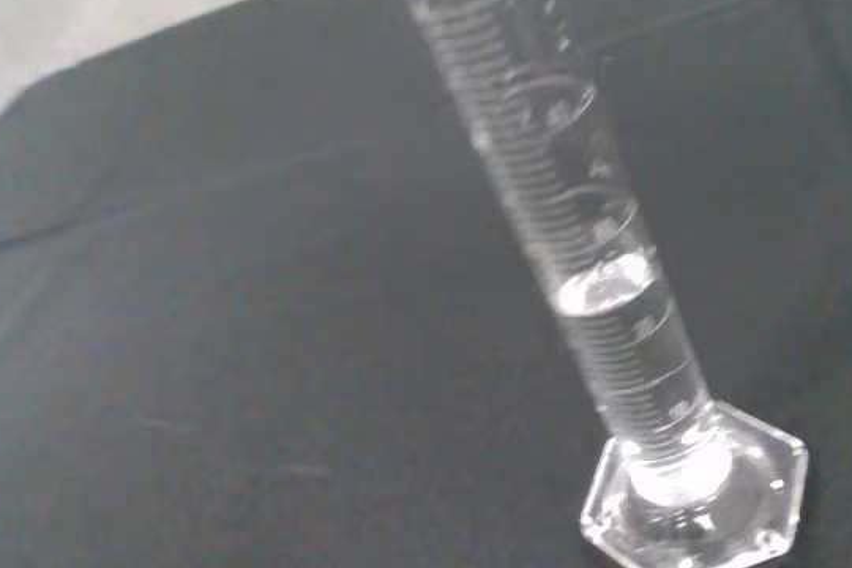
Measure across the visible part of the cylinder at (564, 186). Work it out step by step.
Real size ~ 2.6 cm
Edges: (505, 212), (621, 162)
Apparent size = sqrt((621 - 505)**2 + (212 - 162)**2) = 126 px
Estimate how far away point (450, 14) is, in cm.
17.1
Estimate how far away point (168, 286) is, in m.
0.493
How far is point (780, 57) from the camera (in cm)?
42.6
